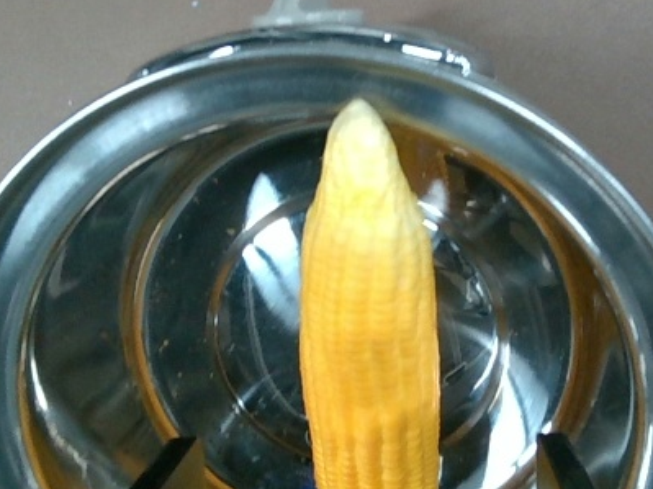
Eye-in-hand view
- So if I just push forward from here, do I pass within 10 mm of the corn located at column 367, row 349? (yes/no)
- No.
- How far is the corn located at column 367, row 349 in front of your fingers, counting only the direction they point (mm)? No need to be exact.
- 16 mm.
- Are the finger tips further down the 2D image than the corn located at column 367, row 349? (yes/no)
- Yes.
